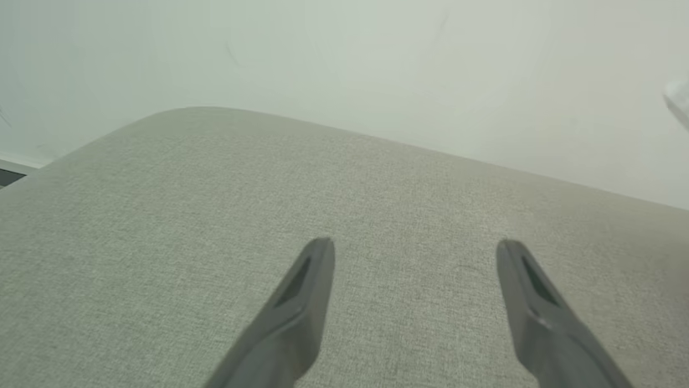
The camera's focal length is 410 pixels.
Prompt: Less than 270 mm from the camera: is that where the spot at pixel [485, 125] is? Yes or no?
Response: No

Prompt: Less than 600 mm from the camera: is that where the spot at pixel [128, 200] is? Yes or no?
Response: Yes

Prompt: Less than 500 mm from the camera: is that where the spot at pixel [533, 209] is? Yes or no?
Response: Yes

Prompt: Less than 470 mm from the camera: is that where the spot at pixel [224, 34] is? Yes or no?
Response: No

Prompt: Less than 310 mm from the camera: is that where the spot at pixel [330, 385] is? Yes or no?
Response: Yes

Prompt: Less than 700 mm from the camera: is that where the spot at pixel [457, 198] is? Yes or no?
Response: Yes

